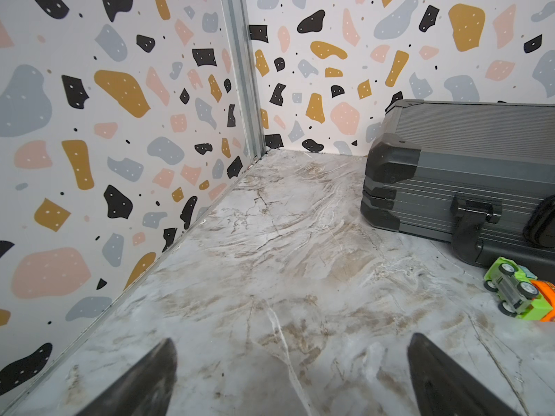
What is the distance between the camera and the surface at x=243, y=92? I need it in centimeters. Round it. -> 50 centimeters.
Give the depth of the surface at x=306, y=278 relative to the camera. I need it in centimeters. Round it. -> 25 centimeters.
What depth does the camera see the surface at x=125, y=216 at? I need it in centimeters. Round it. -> 32 centimeters.
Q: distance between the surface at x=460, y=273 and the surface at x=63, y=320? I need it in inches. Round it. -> 17 inches.
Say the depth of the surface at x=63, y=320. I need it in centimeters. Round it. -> 27 centimeters.
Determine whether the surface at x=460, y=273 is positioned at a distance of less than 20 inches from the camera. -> Yes.
